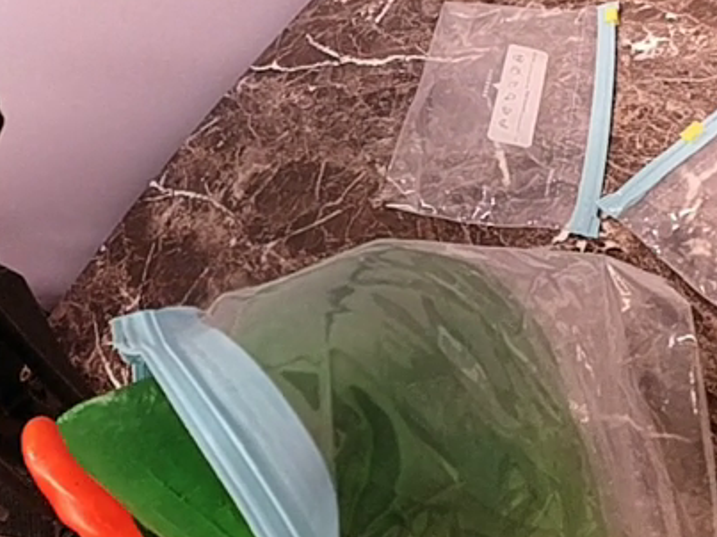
1. How far back from the lens is the spot at (54, 493) in cm?
About 13.1 cm.
2. Is it more than 5 cm from the camera to the spot at (100, 534)? True or false?
True.
3. Please report the distance between the lens and the spot at (335, 192). (in cm)
About 43.9 cm.
4. depth check: the spot at (532, 155) vs the spot at (408, 11), which is farther
The spot at (408, 11).
5. From the camera, how far is the spot at (356, 88) in cm?
About 49.5 cm.
6. What's the z-distance of the spot at (461, 102) from the camera in cm?
About 40.7 cm.
7. need distance the spot at (461, 102) to the spot at (54, 493)
(in cm)
About 35.6 cm.
